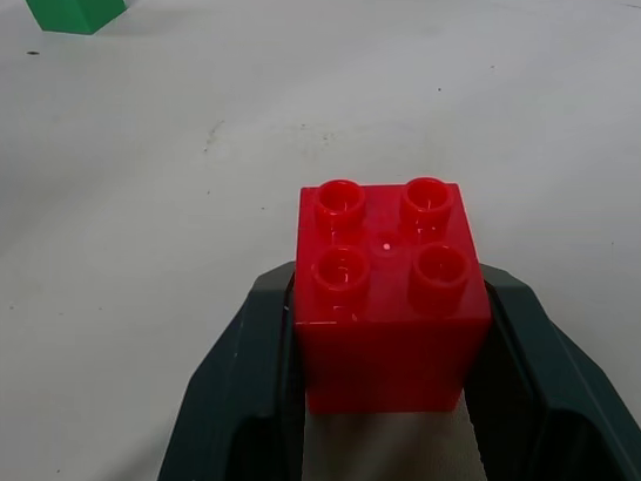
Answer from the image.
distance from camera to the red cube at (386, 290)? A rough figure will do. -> About 0.07 m.
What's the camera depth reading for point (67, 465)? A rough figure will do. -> About 0.09 m.
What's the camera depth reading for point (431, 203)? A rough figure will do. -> About 0.08 m.
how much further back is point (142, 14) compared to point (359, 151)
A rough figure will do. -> About 0.09 m.
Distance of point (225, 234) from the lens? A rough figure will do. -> About 0.13 m.
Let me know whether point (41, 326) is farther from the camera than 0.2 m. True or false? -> False.
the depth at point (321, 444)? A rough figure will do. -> About 0.09 m.
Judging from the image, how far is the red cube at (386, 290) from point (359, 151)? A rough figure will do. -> About 0.09 m.
